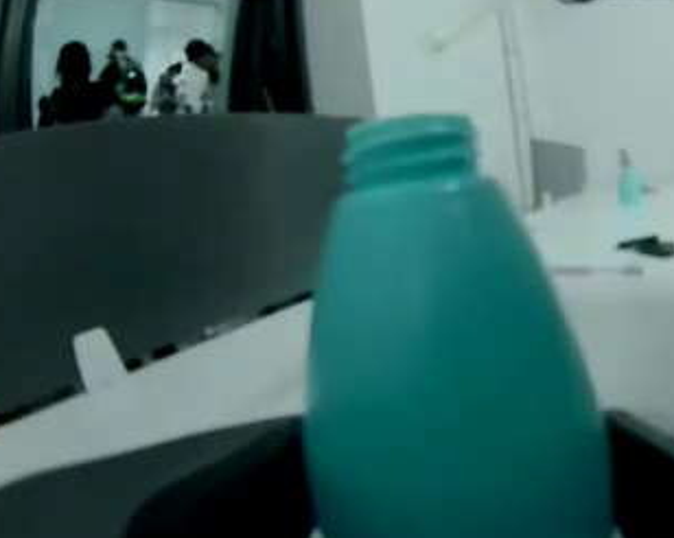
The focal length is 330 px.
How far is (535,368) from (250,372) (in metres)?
0.285

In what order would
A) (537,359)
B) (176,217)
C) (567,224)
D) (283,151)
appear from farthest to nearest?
(567,224), (283,151), (176,217), (537,359)

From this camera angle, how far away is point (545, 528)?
0.158 ft

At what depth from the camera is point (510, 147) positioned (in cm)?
134.5

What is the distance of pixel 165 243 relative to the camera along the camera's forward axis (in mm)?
363

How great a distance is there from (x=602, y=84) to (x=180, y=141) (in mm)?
1899

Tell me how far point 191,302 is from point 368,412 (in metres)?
0.364

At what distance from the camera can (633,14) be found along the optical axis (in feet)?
3.061

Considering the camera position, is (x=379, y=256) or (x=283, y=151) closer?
(x=379, y=256)

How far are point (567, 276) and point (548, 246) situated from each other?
0.581 ft

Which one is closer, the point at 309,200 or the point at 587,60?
the point at 309,200

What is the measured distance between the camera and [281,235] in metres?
0.439

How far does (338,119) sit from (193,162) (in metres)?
0.211

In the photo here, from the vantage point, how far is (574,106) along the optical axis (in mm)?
1330

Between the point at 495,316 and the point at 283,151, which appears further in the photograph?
the point at 283,151

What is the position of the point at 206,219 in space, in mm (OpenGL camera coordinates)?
(-147, 53, -385)

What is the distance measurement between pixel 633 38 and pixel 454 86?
1173 millimetres

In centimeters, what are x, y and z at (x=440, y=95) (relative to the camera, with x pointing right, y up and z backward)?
(29.9, 56.0, -93.6)

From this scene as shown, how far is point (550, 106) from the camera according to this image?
1.433 m

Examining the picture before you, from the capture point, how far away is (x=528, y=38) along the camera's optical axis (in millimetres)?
1316

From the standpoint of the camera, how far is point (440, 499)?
5.4cm

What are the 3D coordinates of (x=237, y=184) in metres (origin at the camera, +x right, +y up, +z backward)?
(-0.119, 0.096, -0.400)

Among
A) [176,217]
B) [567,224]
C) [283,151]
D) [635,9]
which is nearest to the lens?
[176,217]
